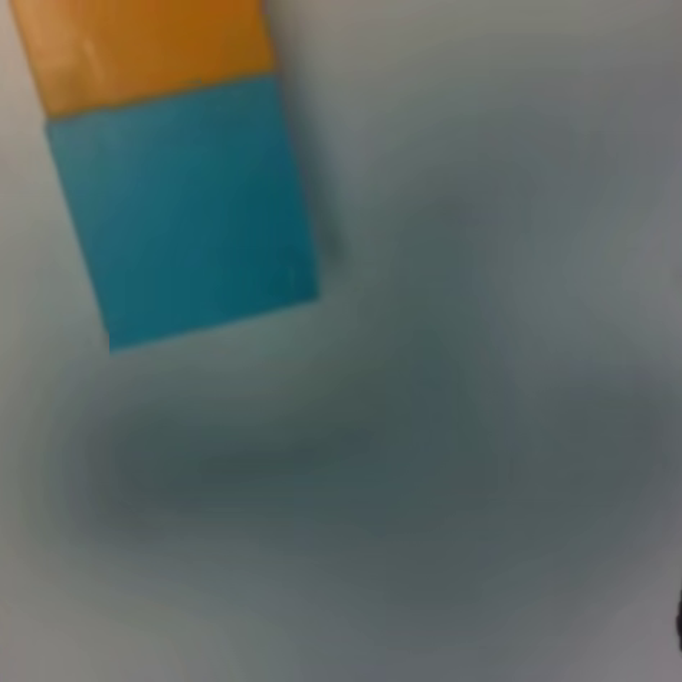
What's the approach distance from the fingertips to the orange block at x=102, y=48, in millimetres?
63 millimetres

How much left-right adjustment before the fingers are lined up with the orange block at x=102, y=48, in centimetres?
left: 3.4 centimetres

